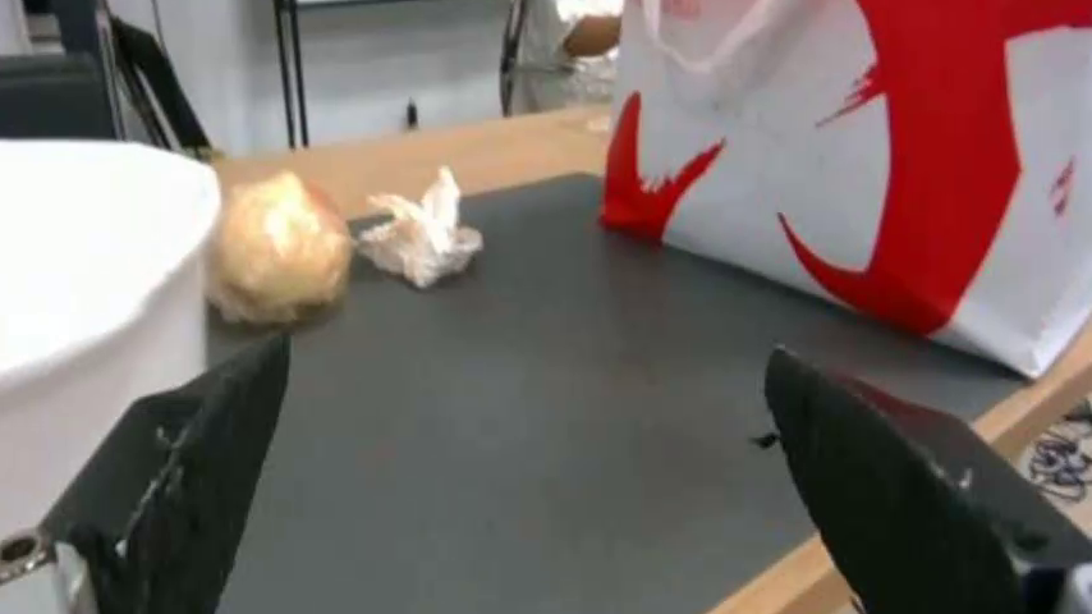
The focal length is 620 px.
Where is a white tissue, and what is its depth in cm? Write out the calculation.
Location: (425, 246)
Edge pixels: (368, 257), (458, 214)
Apparent span = sqrt((458 - 368)^2 + (257 - 214)^2) = 100 px
Real span ≈ 6.8 cm
Depth = focal length * real span / apparent span = 620 * 6.8 / 100 = 42.2 cm
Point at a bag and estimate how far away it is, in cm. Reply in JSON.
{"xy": [856, 99], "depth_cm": 32.2}
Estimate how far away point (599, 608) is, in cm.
21.3
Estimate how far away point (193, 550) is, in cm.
9.2
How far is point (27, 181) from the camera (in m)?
0.276
